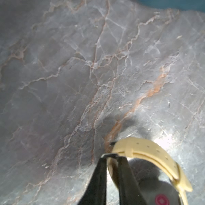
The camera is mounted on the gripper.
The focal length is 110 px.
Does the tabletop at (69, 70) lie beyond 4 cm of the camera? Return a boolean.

true

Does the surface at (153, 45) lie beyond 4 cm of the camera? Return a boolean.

true

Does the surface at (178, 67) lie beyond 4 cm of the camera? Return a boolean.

true

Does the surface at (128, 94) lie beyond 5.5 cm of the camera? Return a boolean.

true

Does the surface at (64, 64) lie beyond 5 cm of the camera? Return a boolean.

true

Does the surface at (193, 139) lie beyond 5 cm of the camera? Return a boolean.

true

